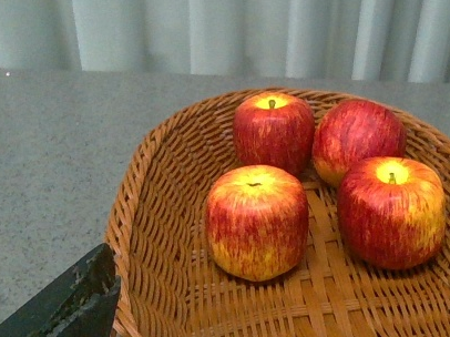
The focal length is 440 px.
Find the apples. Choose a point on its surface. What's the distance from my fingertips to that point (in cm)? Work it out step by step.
Where the fingertips would meet: pixel (291, 251), depth ≈ 10.2 cm
Apples: pixel (256, 221), depth ≈ 25.0 cm
Forward = object depth - fingertip depth = 25.0 - 10.2 = 14.8 cm
Right of the fingertips ≈ -0.7 cm
Down from the fingertips ≈ 1.4 cm
Straight-line distance = √(forward² + right² + down²) = √(14.8² + (-0.7)² + 1.4²) = 14.9 cm
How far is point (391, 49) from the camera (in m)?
0.659
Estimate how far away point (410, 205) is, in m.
0.258
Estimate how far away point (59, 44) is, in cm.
68.3
